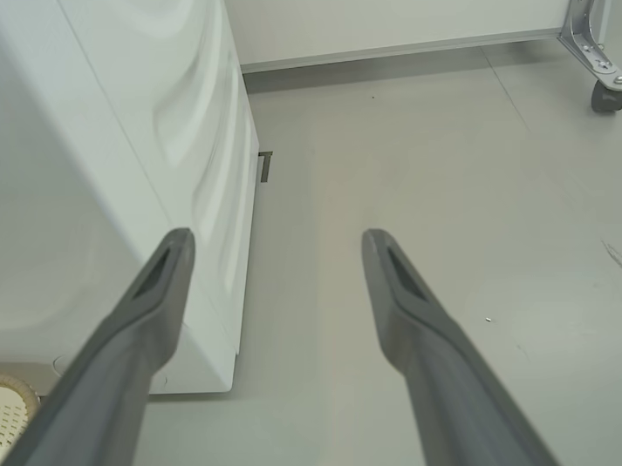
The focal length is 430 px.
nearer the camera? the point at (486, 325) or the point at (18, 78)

point at (18, 78)

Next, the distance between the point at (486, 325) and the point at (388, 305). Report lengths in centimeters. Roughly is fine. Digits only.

48

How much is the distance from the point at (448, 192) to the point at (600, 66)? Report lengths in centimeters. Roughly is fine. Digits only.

35

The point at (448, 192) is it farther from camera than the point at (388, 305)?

Yep

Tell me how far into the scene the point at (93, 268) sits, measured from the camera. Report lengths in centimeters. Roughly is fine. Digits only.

28

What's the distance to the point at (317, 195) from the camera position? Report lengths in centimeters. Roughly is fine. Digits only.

70

